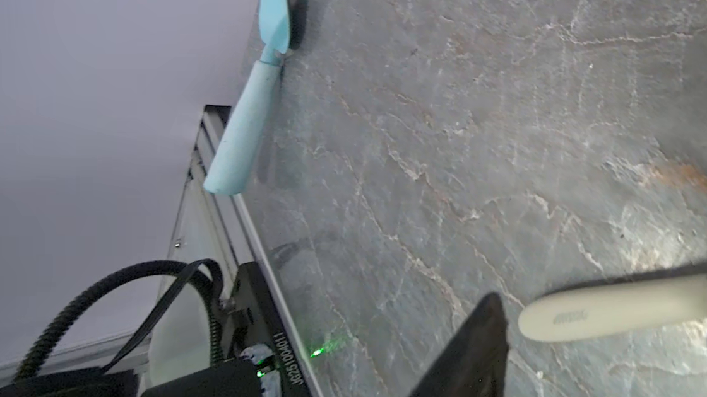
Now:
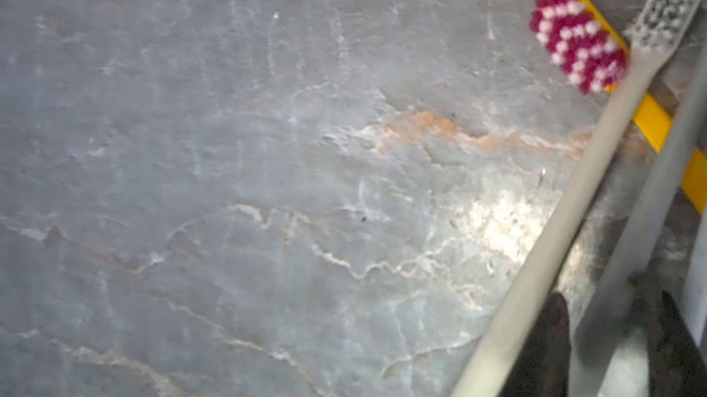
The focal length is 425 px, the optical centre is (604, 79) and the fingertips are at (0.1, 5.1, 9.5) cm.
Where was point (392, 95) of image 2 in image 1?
[665, 145]
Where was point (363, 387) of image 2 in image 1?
[591, 373]
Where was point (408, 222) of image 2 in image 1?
[656, 250]
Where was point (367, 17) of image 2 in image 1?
[657, 80]
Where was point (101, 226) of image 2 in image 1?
[448, 181]
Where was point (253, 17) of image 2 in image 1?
[575, 64]
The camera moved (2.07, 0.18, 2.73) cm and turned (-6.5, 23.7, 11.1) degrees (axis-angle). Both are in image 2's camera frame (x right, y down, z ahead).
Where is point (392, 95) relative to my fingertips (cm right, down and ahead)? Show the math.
Same point in image 1: (665, 145)
Lens distortion: small
Without the rotation = (665, 145) rotated by (6.5, -23.7, -11.1) degrees = (494, 101)
Disparity in x = 494 - 392 = 102 px
Pixels from centre = 494 - 604 = -110 px
Depth = (focal length · move right - pixels from centre · move ahead) / disparity = (425 · 2.07 - (-110) · 2.73) / 102 = (879.75 - (-300.3)) / 102 = 1180.05 / 102 = 11.6 cm
Right of the camera = (x - centre x) · depth / focal length = (392 - 604) · 11.6 / 425 = -5.8 cm
Down from the camera = (y - centre y) · depth / focal length = (95 - 79) · 11.6 / 425 = 0.4 cm
Offset = (right, down, depth) - fingertips = (-5.8, 0.4, 11.6) - (0.1, 5.1, 9.5) = (-5.9, -4.7, 2.1) cm
Is that point where the fingertips would close? no
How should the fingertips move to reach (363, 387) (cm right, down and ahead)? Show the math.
Same point in image 1: (591, 373)
Lens distortion: small
Without the rotation = (591, 373) rotated by (6.5, -23.7, -11.1) degrees = (467, 339)
Disparity in x = 467 - 363 = 104 px
Pixels from centre = 467 - 604 = -137 px
Depth = (focal length · move right - pixels from centre · move ahead) / disparity = (425 · 2.07 - (-137) · 2.73) / 104 = (879.75 - (-374.01)) / 104 = 1253.76 / 104 = 12.1 cm
Right of the camera ≈ -6.9 cm
Down from the camera ≈ 8.3 cm
Offset = (right, down, depth) - fingertips = (-6.9, 8.3, 12.1) - (0.1, 5.1, 9.5) = (-7.0, 3.2, 2.6) cm
Is that point where the fingertips would close? no
